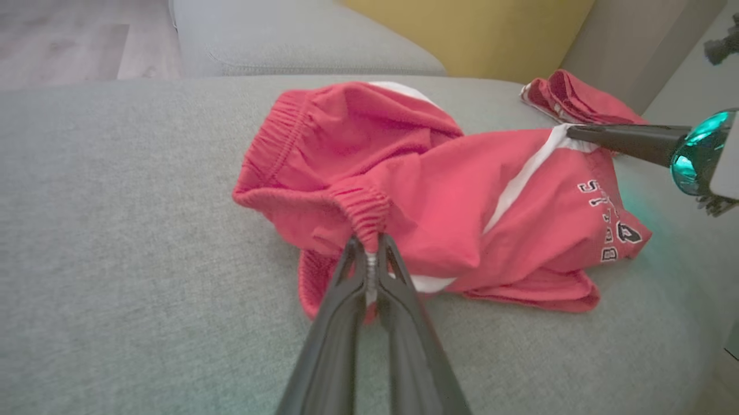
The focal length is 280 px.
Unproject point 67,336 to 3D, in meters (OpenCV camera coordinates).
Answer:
(-0.119, 0.046, 0.104)

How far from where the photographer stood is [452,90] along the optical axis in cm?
39.1

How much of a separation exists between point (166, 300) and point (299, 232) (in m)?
0.07

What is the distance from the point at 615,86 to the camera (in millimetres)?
699

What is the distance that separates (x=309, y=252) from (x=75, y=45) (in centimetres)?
197.5

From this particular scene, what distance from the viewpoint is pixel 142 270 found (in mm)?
128

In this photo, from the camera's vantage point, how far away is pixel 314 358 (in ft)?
0.19

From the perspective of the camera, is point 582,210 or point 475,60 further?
point 475,60

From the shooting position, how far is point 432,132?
0.20 metres

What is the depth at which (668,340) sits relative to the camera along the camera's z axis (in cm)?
17.5

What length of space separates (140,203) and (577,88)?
1.560ft

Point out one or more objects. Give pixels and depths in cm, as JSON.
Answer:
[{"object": "gathered elastic waistband", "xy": [364, 211], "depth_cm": 10.1}]

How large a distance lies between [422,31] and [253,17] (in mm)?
456

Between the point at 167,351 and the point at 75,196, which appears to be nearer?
the point at 167,351

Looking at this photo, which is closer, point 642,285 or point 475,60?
point 642,285

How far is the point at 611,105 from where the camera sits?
0.36 meters

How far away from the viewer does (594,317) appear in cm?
17.0

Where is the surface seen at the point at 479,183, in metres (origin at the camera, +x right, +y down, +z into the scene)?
(0.058, -0.019, 0.149)
